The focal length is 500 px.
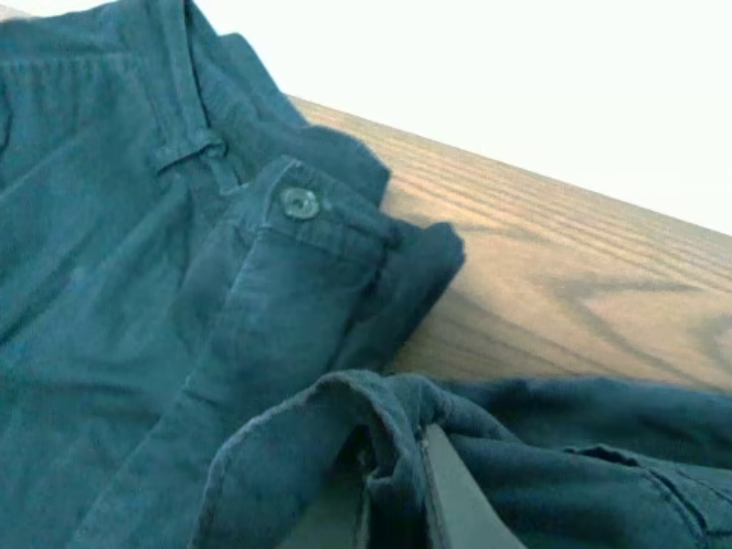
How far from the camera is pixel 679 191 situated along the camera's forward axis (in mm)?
330

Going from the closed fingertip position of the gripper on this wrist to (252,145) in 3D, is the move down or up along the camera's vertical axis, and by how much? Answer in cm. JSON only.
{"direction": "up", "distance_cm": 10.1}

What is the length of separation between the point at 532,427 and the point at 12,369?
22.6cm

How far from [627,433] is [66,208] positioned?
30.0cm

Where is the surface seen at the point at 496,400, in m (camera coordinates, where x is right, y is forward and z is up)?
(0.066, 0.244, -0.063)

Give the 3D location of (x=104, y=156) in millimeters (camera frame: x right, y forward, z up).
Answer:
(-135, 264, 61)

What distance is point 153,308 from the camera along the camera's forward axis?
0.729ft

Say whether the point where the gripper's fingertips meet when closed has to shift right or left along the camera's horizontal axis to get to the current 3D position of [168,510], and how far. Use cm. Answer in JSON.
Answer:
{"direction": "left", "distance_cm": 7.1}

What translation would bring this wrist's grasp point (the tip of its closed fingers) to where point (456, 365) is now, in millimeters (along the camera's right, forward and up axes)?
(42, 160, -13)

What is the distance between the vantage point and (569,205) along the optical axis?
33.7 centimetres

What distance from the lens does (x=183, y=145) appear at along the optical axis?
0.266 metres

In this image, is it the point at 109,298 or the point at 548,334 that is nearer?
the point at 109,298

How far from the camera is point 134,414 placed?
194 mm

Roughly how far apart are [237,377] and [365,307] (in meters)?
0.065

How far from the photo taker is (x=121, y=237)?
246 mm

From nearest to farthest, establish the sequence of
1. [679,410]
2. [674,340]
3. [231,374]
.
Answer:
1. [231,374]
2. [679,410]
3. [674,340]

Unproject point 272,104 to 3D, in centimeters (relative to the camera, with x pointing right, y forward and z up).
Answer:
(-5.3, 28.7, 9.7)

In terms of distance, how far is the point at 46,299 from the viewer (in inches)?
8.66

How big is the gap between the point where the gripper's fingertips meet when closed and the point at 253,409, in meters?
0.108

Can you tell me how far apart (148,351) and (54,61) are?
0.578ft

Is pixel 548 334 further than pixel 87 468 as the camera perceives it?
Yes

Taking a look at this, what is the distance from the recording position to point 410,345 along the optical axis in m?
0.258

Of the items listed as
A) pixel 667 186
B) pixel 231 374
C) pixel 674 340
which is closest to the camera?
pixel 231 374

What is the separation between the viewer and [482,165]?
34.4 cm

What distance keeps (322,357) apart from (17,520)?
11.5 centimetres

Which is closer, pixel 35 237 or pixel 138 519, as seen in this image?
pixel 138 519

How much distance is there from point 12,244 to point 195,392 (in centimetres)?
11.6
